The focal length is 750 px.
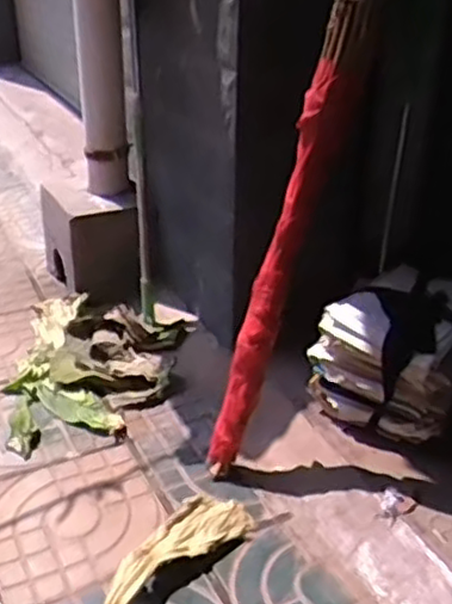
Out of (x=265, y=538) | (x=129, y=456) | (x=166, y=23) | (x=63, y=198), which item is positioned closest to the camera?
(x=265, y=538)

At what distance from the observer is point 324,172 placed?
123.2 cm

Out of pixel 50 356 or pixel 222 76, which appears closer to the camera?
pixel 222 76

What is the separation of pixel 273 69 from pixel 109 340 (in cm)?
66.9

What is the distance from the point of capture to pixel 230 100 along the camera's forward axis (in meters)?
1.374

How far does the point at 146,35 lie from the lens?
1625mm

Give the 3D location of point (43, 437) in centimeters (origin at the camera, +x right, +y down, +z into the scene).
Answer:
(-35.8, 26.5, 145.2)

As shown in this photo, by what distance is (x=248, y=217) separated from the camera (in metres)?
1.457

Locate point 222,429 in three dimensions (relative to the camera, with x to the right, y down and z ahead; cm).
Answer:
(-0.7, 22.1, 130.2)

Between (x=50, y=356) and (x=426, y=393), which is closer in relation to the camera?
(x=426, y=393)

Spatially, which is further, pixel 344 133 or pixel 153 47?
pixel 153 47

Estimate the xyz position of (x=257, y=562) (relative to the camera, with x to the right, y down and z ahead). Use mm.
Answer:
(48, 410, 1175)

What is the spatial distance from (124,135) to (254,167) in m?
0.552

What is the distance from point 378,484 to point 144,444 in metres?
0.441

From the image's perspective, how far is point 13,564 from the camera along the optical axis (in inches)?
46.92

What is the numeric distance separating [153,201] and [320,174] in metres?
0.643

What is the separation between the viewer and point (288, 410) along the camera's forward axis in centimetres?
138.7

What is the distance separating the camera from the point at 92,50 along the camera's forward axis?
5.823ft

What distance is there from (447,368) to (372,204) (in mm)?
394

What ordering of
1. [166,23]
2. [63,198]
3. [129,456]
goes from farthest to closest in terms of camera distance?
[63,198] → [166,23] → [129,456]

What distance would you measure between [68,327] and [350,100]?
77.7cm

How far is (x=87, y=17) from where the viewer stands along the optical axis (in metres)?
1.754

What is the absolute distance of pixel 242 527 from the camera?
122.2 centimetres
